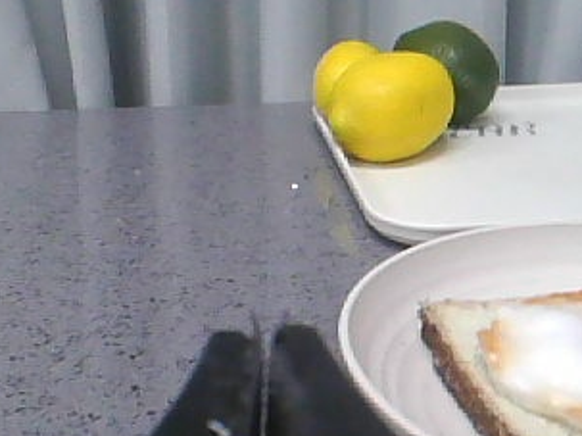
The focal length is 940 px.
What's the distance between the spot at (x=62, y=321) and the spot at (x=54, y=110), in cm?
From the spot at (x=62, y=321) to the spot at (x=54, y=110) it is 36.3 cm.
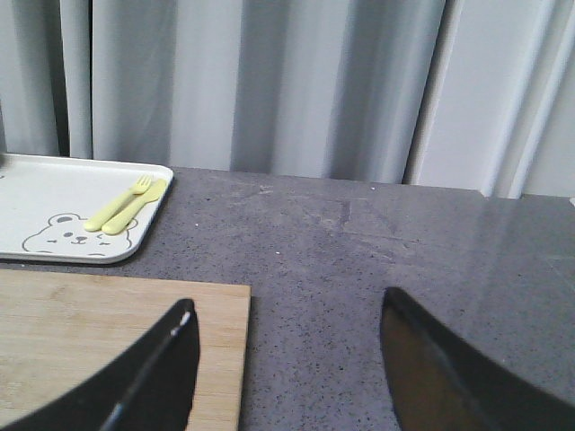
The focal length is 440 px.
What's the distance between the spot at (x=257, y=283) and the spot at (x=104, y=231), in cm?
From the spot at (x=257, y=283) to the spot at (x=104, y=231) it is 19.7 cm.
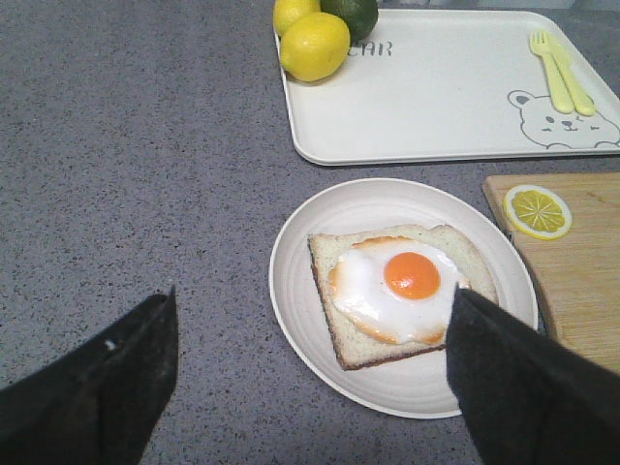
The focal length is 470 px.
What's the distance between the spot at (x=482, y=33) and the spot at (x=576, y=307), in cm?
From the spot at (x=482, y=33) to the spot at (x=576, y=307) it is 40.2 cm.
